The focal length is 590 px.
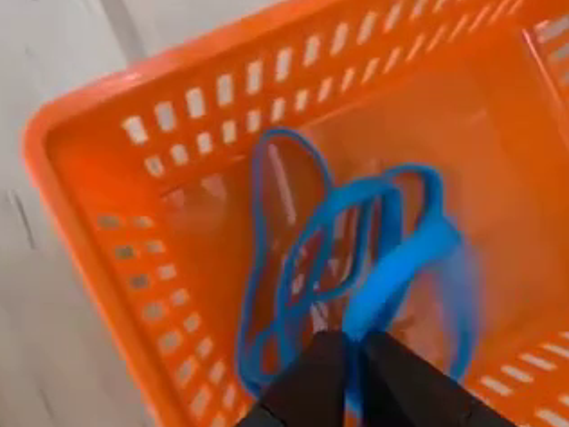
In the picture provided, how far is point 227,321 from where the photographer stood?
0.160 metres

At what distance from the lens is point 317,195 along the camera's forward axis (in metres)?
0.165

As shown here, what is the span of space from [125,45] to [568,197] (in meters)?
0.137

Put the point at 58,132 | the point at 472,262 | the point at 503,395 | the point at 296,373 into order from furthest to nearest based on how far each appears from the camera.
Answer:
1. the point at 472,262
2. the point at 503,395
3. the point at 58,132
4. the point at 296,373

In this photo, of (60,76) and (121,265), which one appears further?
(60,76)

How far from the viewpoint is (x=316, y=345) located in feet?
0.316

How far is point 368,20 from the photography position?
129mm

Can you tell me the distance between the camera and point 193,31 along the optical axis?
16.8 centimetres

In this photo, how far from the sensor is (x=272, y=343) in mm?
160

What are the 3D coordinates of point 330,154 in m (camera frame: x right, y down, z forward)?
(0.013, -0.017, 0.167)

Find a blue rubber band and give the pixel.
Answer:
(400, 265)

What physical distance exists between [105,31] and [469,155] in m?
0.109

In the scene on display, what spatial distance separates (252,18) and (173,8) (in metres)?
0.065

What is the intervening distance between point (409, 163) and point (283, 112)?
4.1 cm

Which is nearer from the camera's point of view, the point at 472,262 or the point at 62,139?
the point at 62,139

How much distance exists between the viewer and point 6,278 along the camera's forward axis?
156 millimetres

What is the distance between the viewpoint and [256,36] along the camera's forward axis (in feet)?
0.365

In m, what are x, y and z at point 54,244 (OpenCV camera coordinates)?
(-0.062, 0.008, 0.158)
